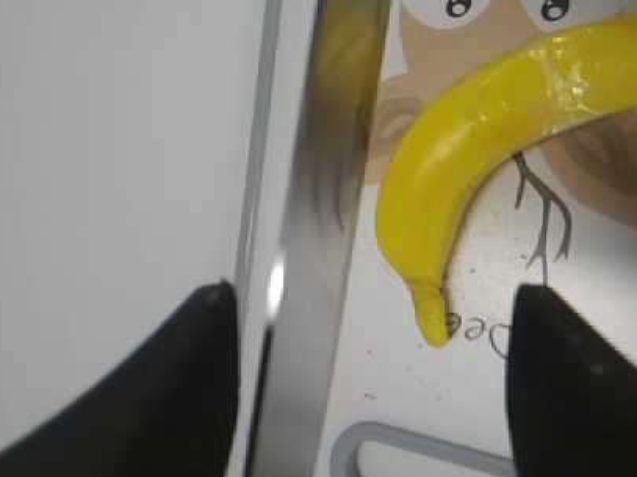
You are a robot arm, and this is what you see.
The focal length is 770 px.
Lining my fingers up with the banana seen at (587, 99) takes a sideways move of 7.7 centimetres to the right.
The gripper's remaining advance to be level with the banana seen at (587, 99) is 15.3 centimetres.
